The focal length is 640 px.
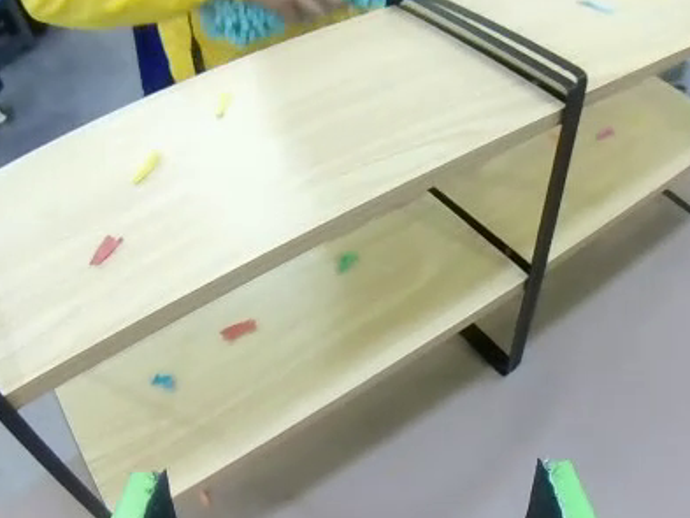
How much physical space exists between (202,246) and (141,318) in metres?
0.054

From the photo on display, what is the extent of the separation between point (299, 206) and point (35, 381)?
0.563ft

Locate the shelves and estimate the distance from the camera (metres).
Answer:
(306,146), 0.397 metres

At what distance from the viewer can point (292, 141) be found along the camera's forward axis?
0.401 m

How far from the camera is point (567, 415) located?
2.055ft

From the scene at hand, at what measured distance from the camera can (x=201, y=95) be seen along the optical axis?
44.5 cm

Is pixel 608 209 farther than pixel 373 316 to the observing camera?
Yes

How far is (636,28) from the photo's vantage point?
0.504m

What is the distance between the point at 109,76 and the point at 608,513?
2875 millimetres

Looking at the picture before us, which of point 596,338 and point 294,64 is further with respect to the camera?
point 596,338

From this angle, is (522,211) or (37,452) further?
(522,211)

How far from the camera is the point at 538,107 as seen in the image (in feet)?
1.372

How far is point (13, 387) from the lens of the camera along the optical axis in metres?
0.286

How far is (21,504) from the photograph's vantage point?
580 mm

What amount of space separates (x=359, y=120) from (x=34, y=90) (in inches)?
115.58

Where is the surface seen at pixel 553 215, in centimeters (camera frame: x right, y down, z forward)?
(17.1, -3.8, 50.4)

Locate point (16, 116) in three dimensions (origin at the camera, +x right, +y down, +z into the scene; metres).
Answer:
(-1.522, -0.689, 2.658)

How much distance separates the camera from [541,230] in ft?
1.660
